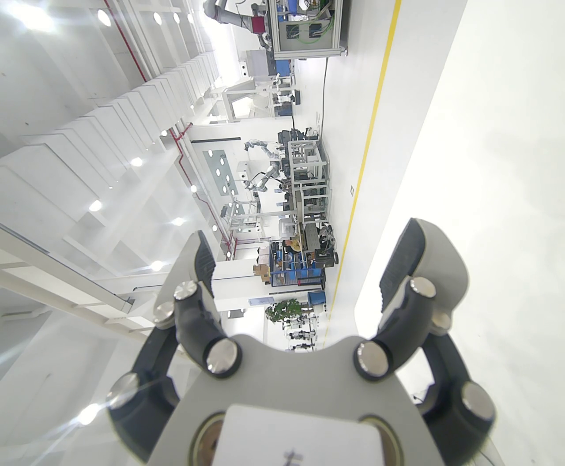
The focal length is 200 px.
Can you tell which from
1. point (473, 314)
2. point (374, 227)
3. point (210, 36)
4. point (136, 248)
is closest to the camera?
point (473, 314)

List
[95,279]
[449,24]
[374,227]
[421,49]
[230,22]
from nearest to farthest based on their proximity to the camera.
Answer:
[449,24], [421,49], [374,227], [230,22], [95,279]

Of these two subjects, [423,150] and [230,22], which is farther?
[230,22]

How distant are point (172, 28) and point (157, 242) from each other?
5.678m

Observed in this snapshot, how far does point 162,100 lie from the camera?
4.207 metres

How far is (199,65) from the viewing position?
5.394 metres

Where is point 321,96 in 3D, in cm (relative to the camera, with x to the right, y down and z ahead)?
(43.5, -239.5, 385.0)

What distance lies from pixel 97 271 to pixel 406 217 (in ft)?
17.011

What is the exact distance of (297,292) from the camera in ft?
19.645

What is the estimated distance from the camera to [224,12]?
8.066 feet

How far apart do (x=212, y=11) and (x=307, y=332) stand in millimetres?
7818

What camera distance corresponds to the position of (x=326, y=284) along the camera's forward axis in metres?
5.555

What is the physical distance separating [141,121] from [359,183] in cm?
420.5

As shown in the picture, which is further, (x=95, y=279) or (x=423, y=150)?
(x=95, y=279)

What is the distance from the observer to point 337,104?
121.21 inches

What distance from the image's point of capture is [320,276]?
19.023ft

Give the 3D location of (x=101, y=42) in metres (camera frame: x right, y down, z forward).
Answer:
(-3.849, -3.413, 3.789)

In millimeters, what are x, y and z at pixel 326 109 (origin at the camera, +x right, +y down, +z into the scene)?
(524, -2087, 3747)

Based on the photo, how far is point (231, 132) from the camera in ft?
20.057

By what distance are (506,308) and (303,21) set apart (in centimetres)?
320.6

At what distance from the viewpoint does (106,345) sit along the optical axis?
4.256m

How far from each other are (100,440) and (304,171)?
20.847ft

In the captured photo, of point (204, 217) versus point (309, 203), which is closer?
point (309, 203)
